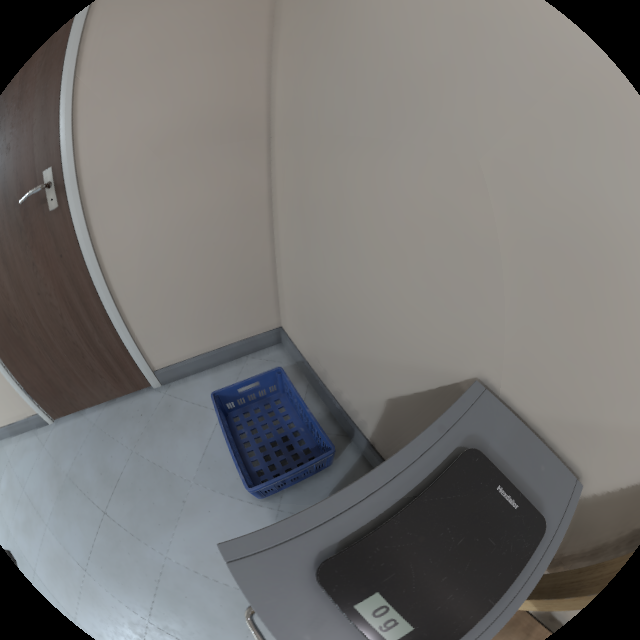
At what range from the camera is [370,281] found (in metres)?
0.49

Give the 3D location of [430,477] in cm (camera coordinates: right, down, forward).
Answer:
(12.0, 17.2, 19.7)

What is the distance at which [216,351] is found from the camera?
1.05 m

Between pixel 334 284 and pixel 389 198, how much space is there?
297 millimetres

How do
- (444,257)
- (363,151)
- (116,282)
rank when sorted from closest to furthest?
(444,257) < (363,151) < (116,282)

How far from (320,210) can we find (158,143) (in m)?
0.60

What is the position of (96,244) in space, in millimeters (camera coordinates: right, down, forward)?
(-772, -261, 522)

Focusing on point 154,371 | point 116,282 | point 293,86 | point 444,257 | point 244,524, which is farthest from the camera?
point 154,371

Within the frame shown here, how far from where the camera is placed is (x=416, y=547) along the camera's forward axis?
0.13m

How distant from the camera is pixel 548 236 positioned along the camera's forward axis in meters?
0.17

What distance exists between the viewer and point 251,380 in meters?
0.85

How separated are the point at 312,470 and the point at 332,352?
0.41 m

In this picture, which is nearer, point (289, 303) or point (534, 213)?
point (534, 213)

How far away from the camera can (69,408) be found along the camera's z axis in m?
0.68

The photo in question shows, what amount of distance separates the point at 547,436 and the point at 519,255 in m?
0.27

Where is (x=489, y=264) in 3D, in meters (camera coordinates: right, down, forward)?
(0.227, -0.074, 0.252)

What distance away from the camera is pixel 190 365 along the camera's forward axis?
1.00 meters

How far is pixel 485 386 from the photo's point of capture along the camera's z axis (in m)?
0.30

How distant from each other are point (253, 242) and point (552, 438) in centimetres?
103.5

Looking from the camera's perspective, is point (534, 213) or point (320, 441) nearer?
point (534, 213)

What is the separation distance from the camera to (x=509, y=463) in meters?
0.19

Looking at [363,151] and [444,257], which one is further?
[363,151]

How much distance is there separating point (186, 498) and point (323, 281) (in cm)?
90.5
